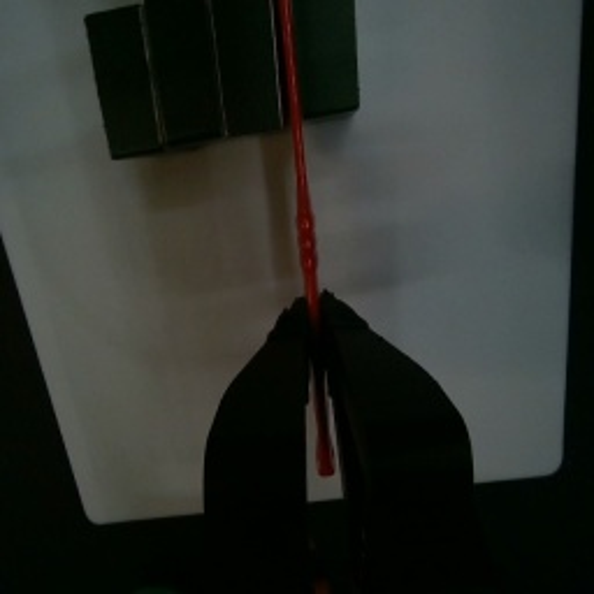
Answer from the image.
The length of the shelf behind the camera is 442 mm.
Q: How far does the camera sit from point (277, 200)? Answer in centimeters.
A: 17 centimeters
Q: Compute the depth of the point at (226, 77) in camera coordinates. Answer in centimeters.
A: 11 centimeters
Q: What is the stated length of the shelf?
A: 442 mm
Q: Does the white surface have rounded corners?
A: Yes, it does.
Q: For this image, determine the depth of point (82, 140). Answer in centimeters.
A: 17 centimeters
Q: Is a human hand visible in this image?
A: No, none is visible.
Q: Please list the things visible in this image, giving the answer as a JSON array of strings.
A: ["black gripper", "thin red stick", "dark green blocks", "white board with rounded corners"]
Q: So how far away from us is the end block at (328, 66) in this picture? Answer in centimeters.
A: 11 centimeters
